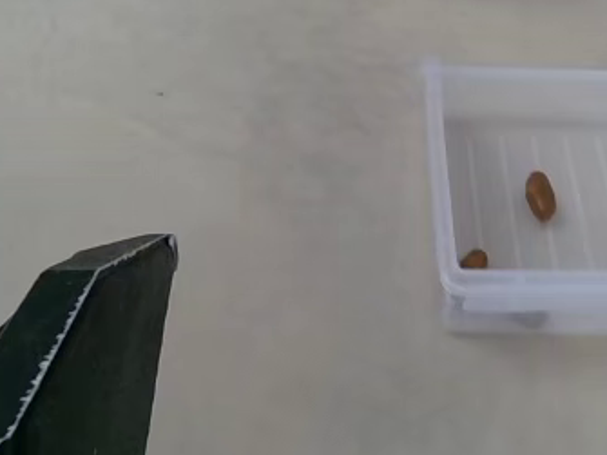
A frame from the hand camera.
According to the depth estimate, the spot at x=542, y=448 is 225 millimeters from the camera.
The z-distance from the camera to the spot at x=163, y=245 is 102 millimeters.
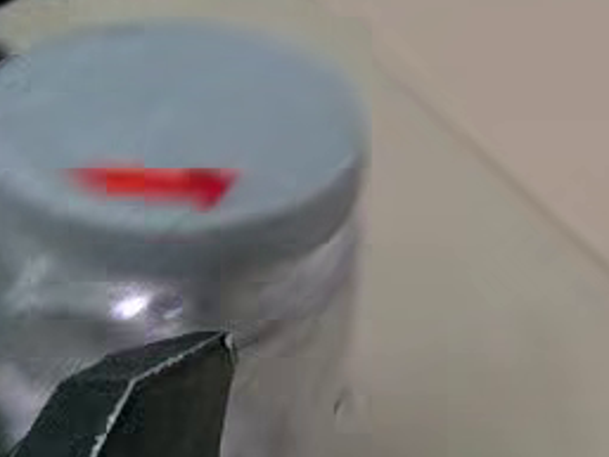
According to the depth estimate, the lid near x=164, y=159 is 119 millimeters from the camera.
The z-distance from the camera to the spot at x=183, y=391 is 87 millimeters.
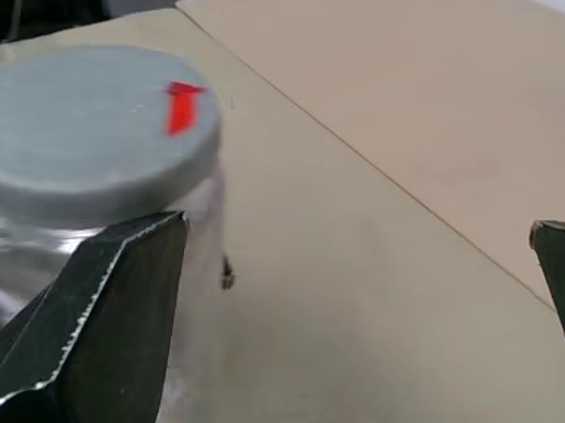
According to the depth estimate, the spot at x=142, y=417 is 79 millimeters from the camera.
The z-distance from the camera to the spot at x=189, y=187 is 112 millimeters.
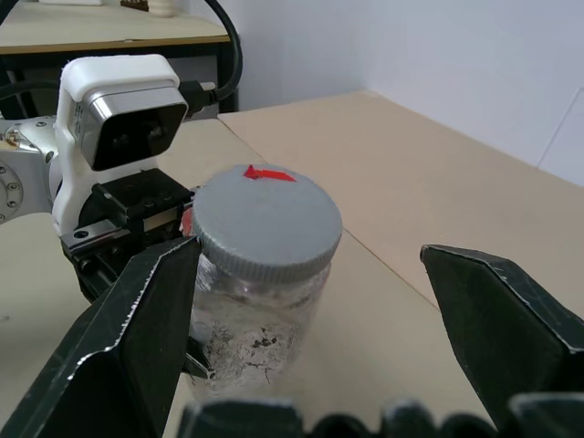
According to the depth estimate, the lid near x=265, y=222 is 111 millimeters from the camera.
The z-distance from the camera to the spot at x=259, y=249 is 101 millimeters.
